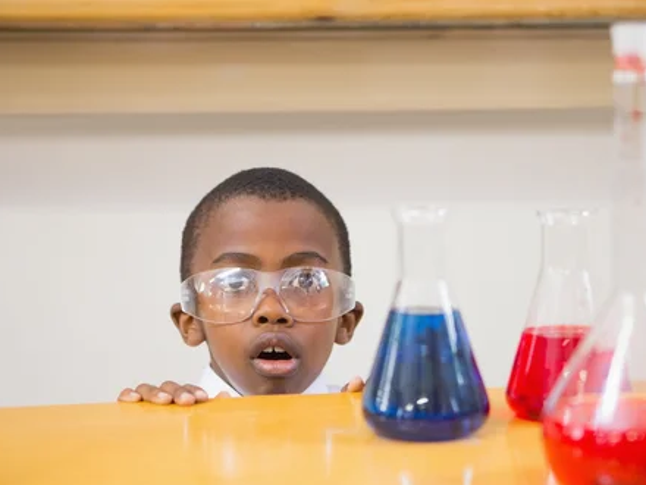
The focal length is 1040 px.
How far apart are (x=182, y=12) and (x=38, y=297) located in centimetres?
58

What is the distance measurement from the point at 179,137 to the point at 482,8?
1.81ft

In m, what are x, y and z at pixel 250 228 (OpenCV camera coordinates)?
(-0.09, -0.02, 1.31)

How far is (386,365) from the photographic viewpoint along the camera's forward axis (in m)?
0.68

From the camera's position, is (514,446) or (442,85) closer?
(514,446)

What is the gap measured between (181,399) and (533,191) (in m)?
1.04

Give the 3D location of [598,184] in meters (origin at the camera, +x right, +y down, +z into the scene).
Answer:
(0.47, -0.10, 1.75)

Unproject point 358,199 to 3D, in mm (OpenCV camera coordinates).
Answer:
(61, -73, 1755)

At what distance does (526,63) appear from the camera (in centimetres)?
165

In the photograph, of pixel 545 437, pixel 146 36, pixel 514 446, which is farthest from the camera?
pixel 146 36

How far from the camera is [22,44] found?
1654 mm

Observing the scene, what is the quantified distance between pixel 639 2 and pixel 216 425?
103cm

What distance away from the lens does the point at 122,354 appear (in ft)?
5.91

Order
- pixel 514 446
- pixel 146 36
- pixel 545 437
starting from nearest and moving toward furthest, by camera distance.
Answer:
pixel 545 437 → pixel 514 446 → pixel 146 36

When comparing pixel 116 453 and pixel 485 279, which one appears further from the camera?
pixel 485 279

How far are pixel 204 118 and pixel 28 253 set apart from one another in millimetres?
379

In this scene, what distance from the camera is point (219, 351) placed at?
1312mm

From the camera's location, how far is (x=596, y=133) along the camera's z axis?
1.74 meters

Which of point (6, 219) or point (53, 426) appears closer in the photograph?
point (53, 426)

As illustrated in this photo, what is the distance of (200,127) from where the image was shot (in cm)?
174

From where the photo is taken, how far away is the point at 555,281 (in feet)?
2.47

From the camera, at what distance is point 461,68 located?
165cm

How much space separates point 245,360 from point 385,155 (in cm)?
59
